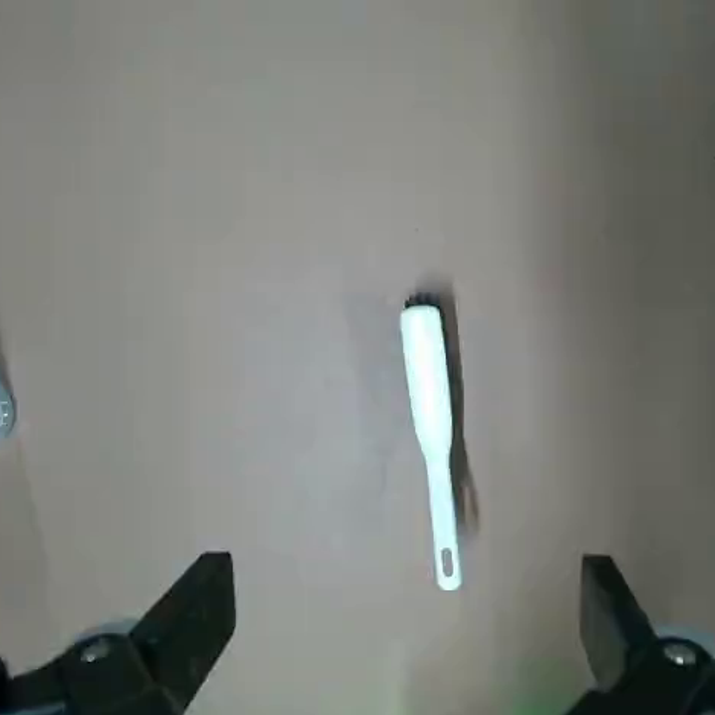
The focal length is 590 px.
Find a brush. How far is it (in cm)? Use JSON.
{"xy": [429, 435], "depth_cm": 57.6}
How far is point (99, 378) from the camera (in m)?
0.633
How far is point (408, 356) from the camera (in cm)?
56.9
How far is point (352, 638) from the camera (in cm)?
68.2
